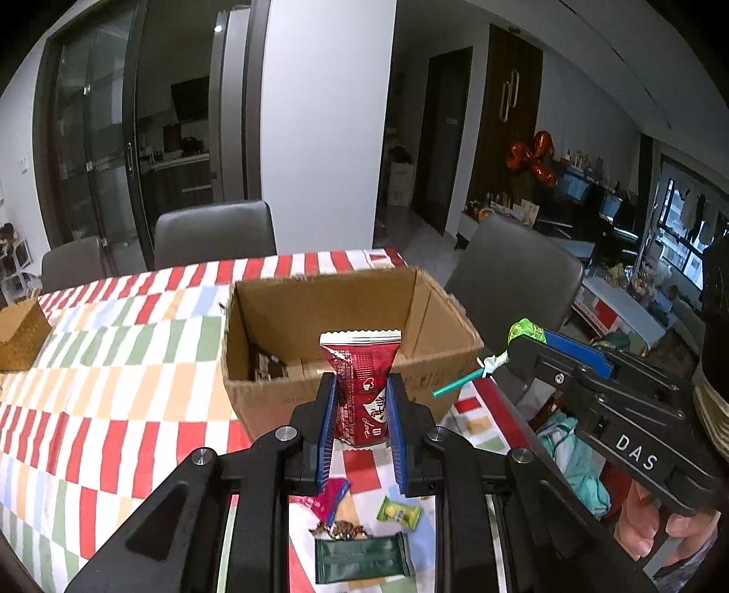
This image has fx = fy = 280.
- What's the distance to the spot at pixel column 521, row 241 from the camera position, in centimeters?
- 66.8 cm
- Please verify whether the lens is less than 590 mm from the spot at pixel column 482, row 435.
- Yes
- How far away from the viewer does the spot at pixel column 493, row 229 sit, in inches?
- 29.1 in
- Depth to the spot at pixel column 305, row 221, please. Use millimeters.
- 1388 mm
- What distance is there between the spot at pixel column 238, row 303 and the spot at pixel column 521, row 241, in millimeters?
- 715 mm
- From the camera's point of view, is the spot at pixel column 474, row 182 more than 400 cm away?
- No
